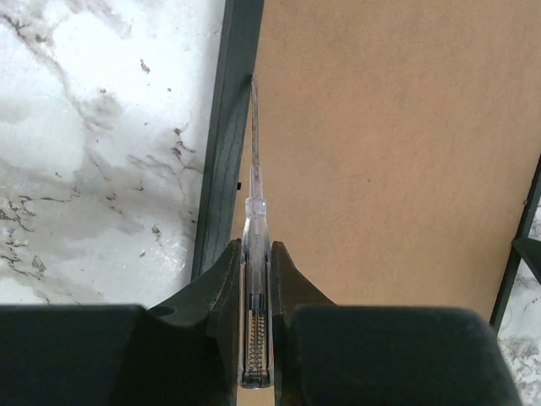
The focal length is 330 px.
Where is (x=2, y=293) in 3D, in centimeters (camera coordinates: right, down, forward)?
(-12.5, 4.0, 15.1)

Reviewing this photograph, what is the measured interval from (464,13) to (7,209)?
0.979ft

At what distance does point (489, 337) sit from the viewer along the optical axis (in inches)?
1.25

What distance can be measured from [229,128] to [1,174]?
0.339 ft

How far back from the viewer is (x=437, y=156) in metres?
0.250

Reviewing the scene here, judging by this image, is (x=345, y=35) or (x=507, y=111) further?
(x=507, y=111)

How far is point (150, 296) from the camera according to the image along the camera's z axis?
0.600 ft

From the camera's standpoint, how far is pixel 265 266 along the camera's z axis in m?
0.125

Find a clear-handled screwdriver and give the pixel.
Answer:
(255, 279)

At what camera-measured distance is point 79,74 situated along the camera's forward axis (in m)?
0.144

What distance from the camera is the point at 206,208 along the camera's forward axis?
0.596 ft

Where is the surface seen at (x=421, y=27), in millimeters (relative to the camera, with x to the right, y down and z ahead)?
(97, -117, 214)

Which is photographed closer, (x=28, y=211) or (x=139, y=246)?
(x=28, y=211)

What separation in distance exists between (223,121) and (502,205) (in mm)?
279

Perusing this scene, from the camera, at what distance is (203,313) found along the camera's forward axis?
72 millimetres

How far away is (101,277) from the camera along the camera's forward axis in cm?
16.9

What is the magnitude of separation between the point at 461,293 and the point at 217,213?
255mm

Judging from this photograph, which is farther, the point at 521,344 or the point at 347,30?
the point at 521,344
